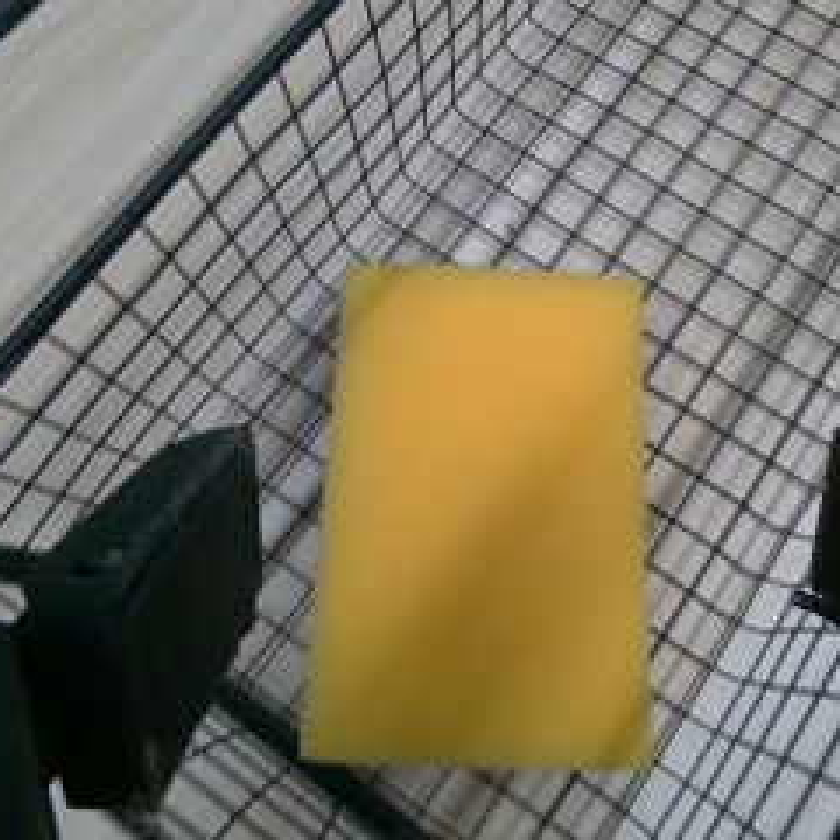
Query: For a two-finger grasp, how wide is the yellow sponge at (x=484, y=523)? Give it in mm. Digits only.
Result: 69
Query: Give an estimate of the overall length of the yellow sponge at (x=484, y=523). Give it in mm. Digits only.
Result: 105
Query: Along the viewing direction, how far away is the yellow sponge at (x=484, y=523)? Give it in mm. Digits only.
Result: 159
